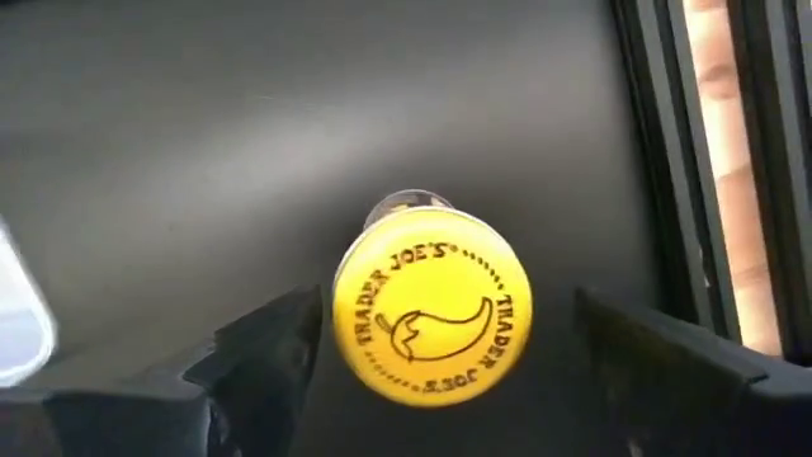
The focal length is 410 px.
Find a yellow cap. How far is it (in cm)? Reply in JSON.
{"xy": [432, 305], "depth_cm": 9.2}
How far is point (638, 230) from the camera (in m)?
0.209
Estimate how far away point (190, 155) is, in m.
0.198
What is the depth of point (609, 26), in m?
0.194
